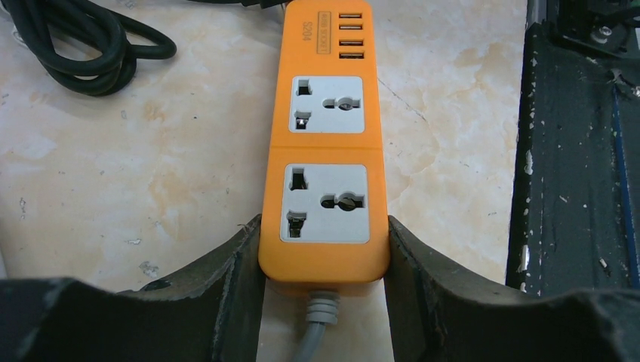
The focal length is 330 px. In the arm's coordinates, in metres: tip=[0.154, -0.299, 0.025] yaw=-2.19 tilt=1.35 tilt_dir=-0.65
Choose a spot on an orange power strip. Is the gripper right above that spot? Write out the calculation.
Orange power strip: pixel (323, 252)
Spot straight below the gripper: (325, 223)
Gap right in the image: about -0.004 m
Gap up in the image: about -0.020 m
Image right, in the arm's axes = (cos(yaw), sin(yaw)) = (cos(-2.19), sin(-2.19)) = (-0.580, -0.814)
Image up, in the arm's axes = (-sin(yaw), cos(yaw)) = (0.814, -0.580)
Move = gap right * image right + gap up * image up = -0.004 * (-0.580, -0.814) + (-0.020) * (0.814, -0.580) = (-0.014, 0.015) m
New position = tip + move = (0.154, -0.299) + (-0.014, 0.015) = (0.140, -0.284) m
Length of the move = sqrt((-0.014)^2 + 0.015^2) = 0.021 m
Lined up (within 0.02 m)? 0.021 >= 0.02, so no
